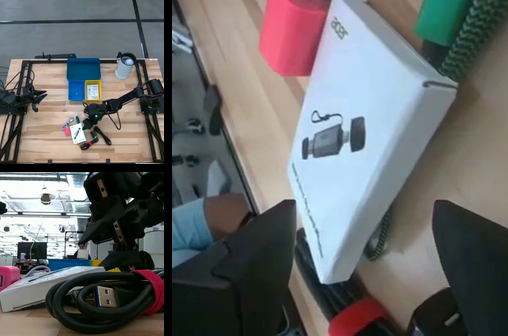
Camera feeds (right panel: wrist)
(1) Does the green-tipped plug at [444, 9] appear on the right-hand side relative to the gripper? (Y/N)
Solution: Y
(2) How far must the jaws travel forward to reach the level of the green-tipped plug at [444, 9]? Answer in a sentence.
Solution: Along the tool axis, the green-tipped plug at [444, 9] sits beyond the tool tip by 0.021 m.
